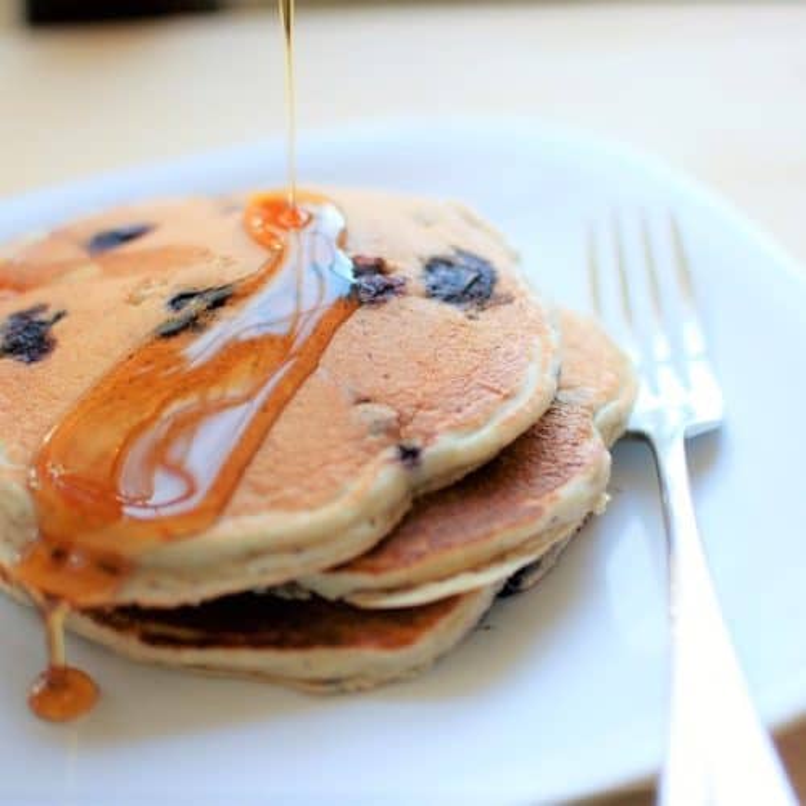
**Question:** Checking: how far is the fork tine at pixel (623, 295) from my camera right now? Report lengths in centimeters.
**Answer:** 41.0 cm

